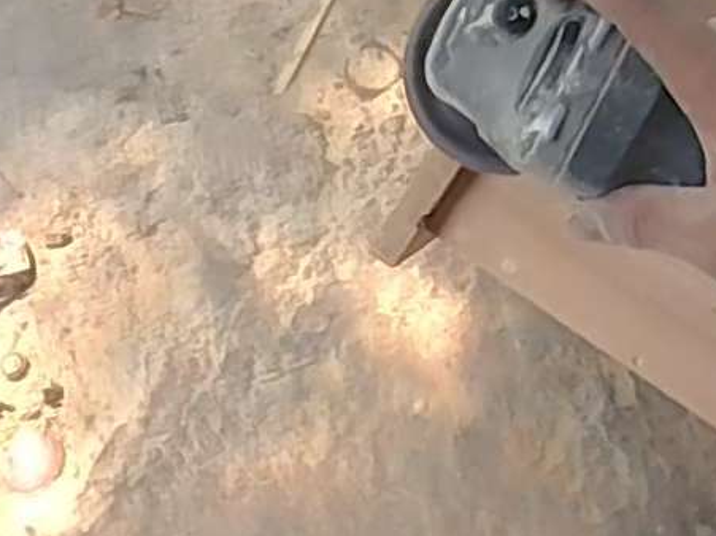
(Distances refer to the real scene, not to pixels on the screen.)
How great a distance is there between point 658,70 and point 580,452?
1.208m

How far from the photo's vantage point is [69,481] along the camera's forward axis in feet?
4.608

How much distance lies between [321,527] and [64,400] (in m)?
0.434

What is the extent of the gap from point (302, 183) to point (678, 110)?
1.314m

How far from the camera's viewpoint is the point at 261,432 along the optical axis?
4.688 ft

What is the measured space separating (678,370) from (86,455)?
112.8 cm

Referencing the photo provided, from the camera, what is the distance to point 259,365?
1.464 meters

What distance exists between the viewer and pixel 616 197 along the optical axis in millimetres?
331

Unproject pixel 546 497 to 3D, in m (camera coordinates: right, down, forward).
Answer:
(0.274, 0.330, 1.425)

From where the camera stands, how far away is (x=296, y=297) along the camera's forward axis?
151.3 centimetres

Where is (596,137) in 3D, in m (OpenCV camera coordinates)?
(0.080, -0.045, 0.322)

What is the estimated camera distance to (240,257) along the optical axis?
1.543 m

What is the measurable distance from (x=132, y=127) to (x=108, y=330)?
0.388 m

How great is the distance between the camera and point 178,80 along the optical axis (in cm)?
173.5

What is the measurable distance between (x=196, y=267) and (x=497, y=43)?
4.083 ft

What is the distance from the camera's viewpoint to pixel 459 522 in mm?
1403

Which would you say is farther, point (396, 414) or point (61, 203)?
point (61, 203)

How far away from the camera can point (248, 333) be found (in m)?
1.486

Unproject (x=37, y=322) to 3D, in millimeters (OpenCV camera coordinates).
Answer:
(-509, 84, 1530)
